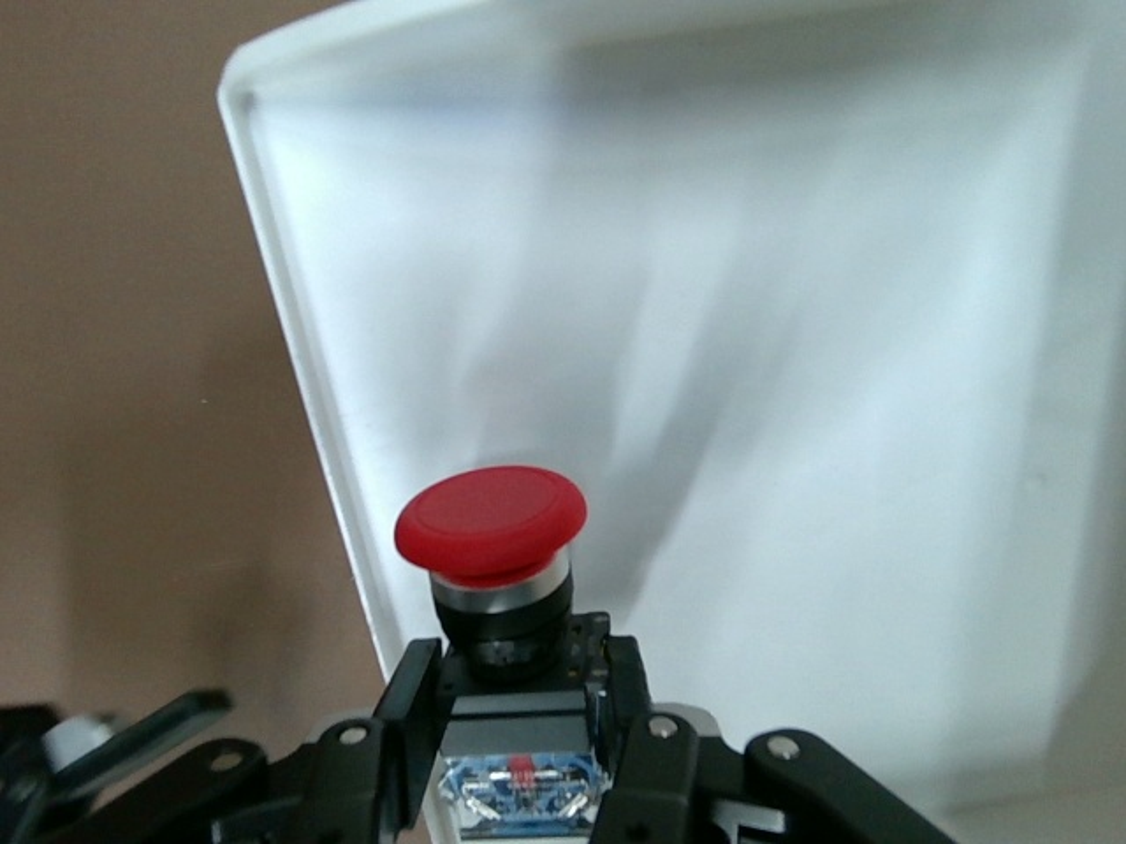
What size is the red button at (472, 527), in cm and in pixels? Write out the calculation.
Physical size ≈ 3.8 cm
Opposite edges: (396, 527), (579, 527)
Size in the image = 579 - 396 = 183 px
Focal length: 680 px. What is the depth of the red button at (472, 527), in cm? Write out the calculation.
Depth = focal length * physical size / size in the image = 680 * 3.8 / 183 = 14.1 cm
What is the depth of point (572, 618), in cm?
16.3
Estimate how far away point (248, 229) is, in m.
0.287
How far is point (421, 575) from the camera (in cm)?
27.5
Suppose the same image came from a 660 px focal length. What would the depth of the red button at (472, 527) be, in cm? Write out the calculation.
Depth = focal length * physical size / size in the image = 660 * 3.8 / 183 = 13.7 cm
